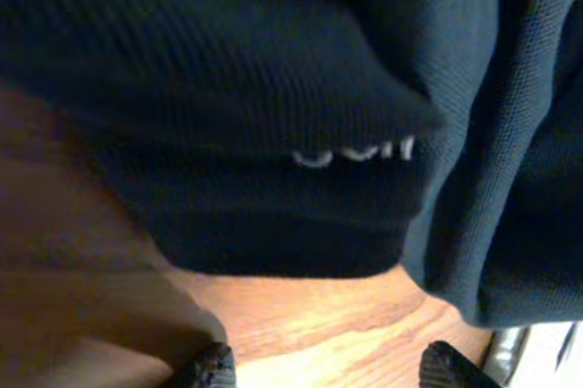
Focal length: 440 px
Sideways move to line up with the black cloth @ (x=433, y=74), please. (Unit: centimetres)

right: 1.7 centimetres

